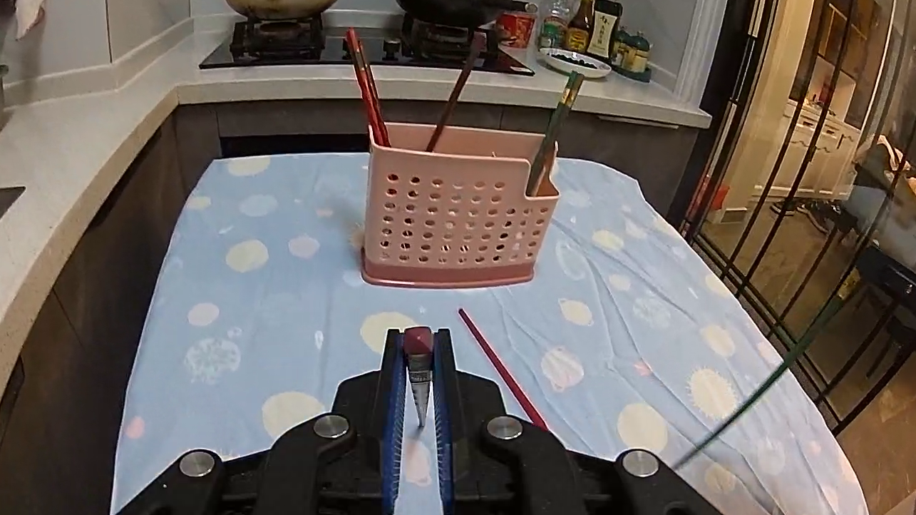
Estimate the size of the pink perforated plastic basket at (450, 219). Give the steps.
Actual size ≈ 15.8 cm
Edge pixels: (456, 287), (467, 128)
Size in pixels = √((467 − 456)² + (287 − 128)²) = 159 px
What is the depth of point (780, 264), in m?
0.887
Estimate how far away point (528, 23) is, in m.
1.205
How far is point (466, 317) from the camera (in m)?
0.406
